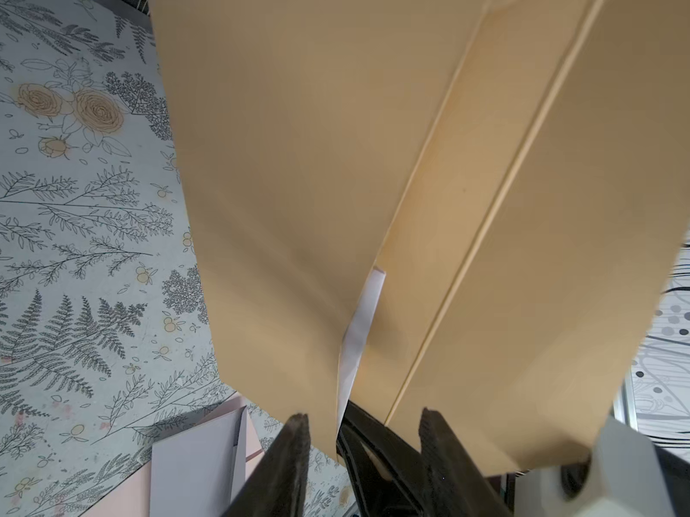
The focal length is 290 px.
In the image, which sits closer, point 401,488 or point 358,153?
point 358,153

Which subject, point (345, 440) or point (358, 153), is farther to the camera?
point (345, 440)

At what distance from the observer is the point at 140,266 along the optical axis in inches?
12.99

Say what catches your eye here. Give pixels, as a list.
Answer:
- white letter paper [362,322]

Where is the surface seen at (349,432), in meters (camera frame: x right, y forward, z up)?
(0.003, 0.150, -0.084)

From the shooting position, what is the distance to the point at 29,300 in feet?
0.869

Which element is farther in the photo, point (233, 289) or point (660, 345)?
point (660, 345)

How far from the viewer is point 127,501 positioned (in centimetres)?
30.3

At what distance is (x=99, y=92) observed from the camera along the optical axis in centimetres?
31.7

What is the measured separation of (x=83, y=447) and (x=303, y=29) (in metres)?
0.381

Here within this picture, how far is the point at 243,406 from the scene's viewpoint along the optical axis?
39.5cm

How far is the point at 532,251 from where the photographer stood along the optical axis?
0.078 metres

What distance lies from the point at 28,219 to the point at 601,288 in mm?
398

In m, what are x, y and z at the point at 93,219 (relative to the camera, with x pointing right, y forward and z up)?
(-0.249, 0.303, 0.036)

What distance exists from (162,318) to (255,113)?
328 millimetres

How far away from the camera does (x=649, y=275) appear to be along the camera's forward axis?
6.9cm

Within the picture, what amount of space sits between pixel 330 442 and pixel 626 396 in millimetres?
572

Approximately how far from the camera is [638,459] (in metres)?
0.086
